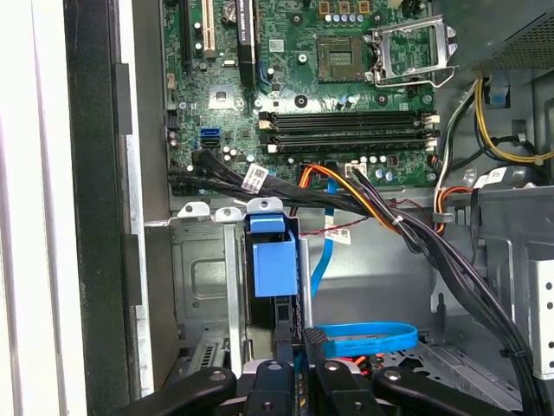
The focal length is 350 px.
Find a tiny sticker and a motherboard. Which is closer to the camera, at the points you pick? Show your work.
Tiny sticker: pixel (256, 173), depth ~ 23.5 cm
Motherboard: pixel (270, 88), depth ~ 31.0 cm
Compare the depths: 23.5 < 31.0
Closer to the camera: tiny sticker
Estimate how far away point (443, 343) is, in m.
0.32
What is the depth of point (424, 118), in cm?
30.5
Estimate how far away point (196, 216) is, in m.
0.16
